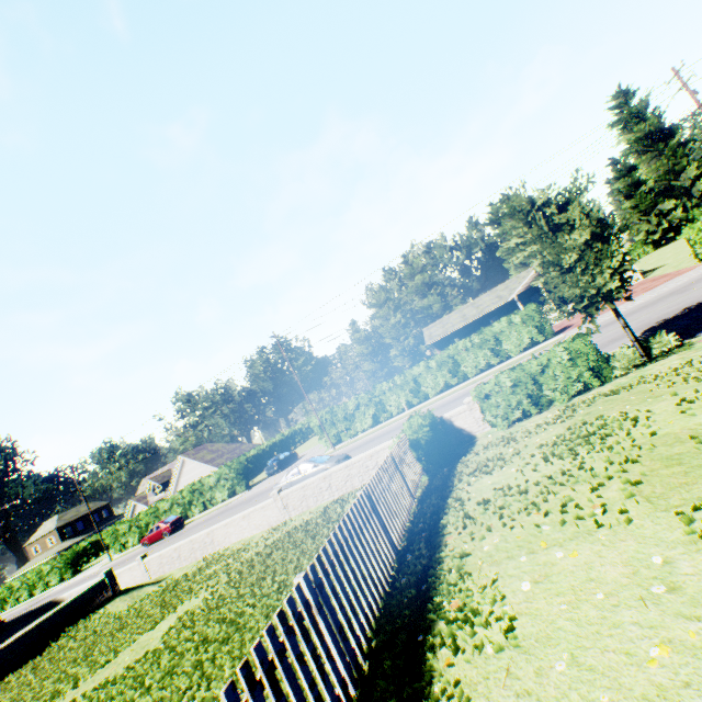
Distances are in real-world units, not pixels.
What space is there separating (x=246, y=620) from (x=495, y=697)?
5587 millimetres

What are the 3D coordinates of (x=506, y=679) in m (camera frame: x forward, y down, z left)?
(2.91, 2.72, -1.29)

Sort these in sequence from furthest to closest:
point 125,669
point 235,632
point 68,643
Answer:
point 68,643
point 125,669
point 235,632

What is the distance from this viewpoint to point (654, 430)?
220 inches

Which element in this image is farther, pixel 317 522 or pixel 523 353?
pixel 523 353

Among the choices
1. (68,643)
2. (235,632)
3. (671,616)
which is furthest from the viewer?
(68,643)

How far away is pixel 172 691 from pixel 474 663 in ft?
17.1

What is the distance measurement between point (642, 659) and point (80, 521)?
91.4 metres

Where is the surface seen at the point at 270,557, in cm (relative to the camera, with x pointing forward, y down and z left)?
(1080, 636, 248)

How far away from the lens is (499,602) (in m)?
3.71

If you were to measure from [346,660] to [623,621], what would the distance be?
8.56 feet

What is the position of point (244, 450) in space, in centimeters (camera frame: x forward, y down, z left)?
(5597, 1583, 1705)

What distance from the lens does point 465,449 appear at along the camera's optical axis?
12.5m

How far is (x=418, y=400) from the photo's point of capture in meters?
30.5

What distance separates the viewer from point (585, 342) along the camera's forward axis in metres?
11.7

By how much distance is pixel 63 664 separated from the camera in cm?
1034

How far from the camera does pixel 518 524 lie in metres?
4.86

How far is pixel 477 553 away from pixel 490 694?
6.42 ft

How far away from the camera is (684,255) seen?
33875 mm

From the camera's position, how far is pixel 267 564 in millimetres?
10070

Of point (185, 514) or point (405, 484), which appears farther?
point (185, 514)

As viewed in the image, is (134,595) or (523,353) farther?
(523,353)

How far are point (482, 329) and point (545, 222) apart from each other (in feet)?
58.4
